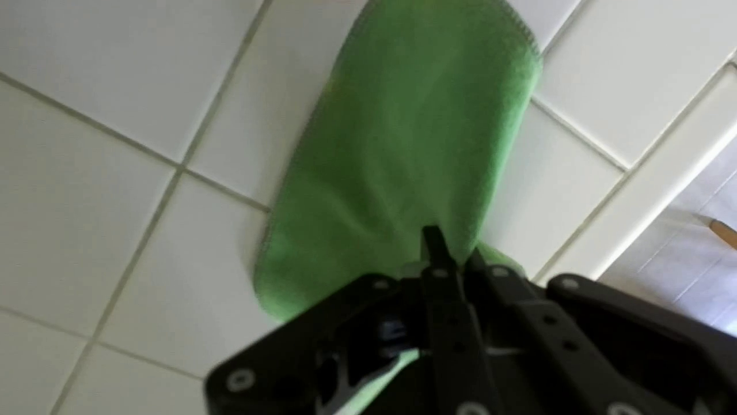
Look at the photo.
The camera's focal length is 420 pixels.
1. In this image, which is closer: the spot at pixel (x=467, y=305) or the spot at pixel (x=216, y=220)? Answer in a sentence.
In the depth comparison of the spot at pixel (x=467, y=305) and the spot at pixel (x=216, y=220), the closer one is the spot at pixel (x=467, y=305).
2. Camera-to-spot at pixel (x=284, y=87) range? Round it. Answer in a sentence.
The camera sees the spot at pixel (x=284, y=87) at a depth of 18 centimeters.
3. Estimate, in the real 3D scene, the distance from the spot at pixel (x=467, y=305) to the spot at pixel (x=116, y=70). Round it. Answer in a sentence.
The 3D distance between the spot at pixel (x=467, y=305) and the spot at pixel (x=116, y=70) comes to 16 centimeters.
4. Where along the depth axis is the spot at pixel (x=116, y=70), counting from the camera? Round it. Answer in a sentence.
Along the camera's viewing axis, the spot at pixel (x=116, y=70) is 17 centimeters out.
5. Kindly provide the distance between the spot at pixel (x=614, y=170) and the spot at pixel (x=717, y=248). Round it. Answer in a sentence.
The straight-line distance between the spot at pixel (x=614, y=170) and the spot at pixel (x=717, y=248) is 163 centimeters.
